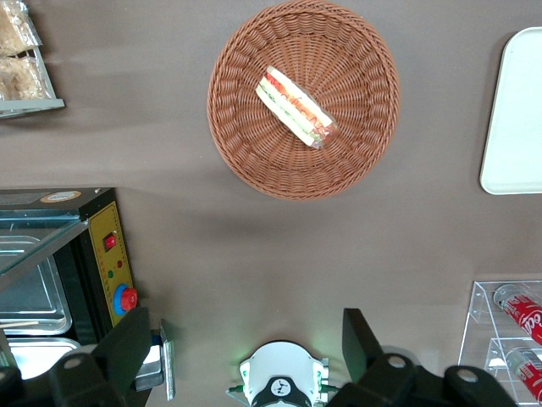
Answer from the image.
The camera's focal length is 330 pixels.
Depth estimate for the spot at (425, 79), please. Answer: around 53.1 centimetres
what is the distance from camera to the spot at (323, 356) minus the distance to the basket located at (246, 144) Answer: around 17.8 centimetres
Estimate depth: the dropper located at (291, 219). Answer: no dropper in view
If you measured straight from the spot at (89, 191) to the spot at (334, 189) with a ruler, what would you get? Answer: around 43.7 centimetres
